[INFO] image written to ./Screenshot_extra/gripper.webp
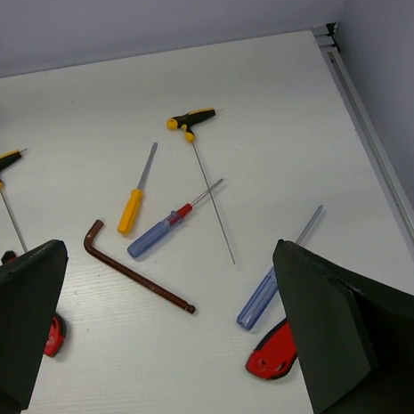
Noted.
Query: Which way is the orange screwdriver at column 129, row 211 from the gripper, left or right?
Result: left
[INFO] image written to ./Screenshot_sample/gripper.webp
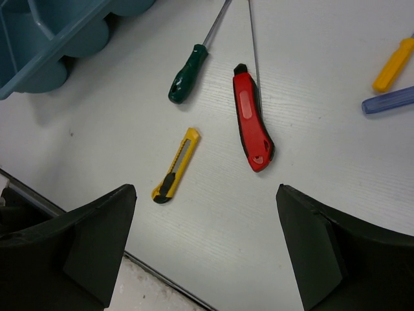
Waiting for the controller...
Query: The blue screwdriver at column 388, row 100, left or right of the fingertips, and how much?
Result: 8.1 in to the right
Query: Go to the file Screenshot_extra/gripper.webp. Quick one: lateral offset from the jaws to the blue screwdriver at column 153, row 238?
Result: 0.8 in to the left
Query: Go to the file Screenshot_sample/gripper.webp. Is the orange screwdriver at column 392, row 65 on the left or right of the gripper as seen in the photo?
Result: right
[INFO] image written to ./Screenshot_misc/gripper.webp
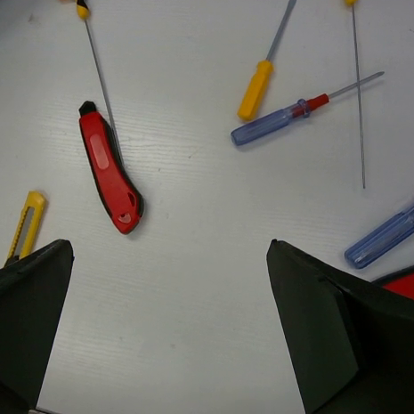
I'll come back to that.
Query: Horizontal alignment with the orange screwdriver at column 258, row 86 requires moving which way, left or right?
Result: right
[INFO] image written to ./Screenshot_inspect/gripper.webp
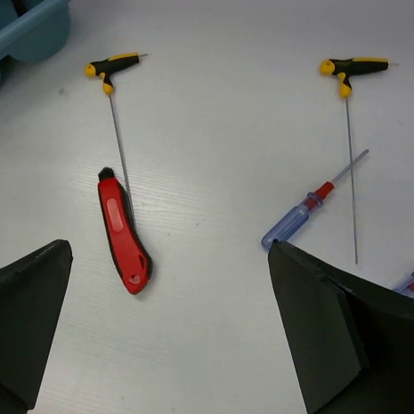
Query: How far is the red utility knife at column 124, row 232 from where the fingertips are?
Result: about 9.9 in
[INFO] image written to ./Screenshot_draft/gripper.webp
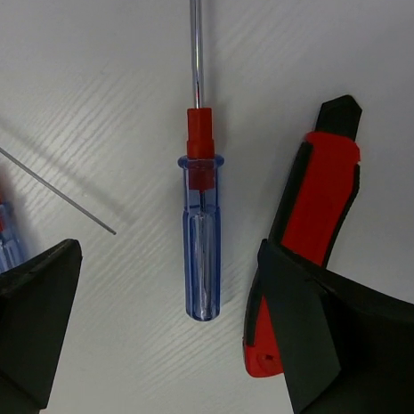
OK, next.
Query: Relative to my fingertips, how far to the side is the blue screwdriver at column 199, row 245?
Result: 0.7 in to the right
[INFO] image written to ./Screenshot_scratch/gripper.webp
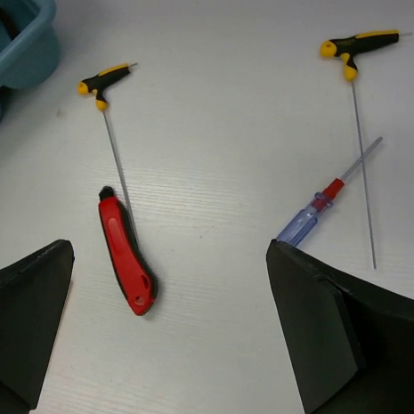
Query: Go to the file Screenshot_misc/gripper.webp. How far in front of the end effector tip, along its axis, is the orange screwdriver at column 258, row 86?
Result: about 9.5 in
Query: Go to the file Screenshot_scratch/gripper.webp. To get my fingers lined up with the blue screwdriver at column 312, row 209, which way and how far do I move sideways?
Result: 5.6 in to the right
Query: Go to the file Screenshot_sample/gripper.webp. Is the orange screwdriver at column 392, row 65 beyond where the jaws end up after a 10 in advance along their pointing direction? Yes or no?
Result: no
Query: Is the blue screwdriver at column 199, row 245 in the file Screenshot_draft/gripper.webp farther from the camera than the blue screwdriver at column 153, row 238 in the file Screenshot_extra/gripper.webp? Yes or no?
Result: no
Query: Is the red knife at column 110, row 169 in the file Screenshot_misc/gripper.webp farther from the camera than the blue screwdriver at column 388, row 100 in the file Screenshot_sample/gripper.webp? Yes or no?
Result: yes
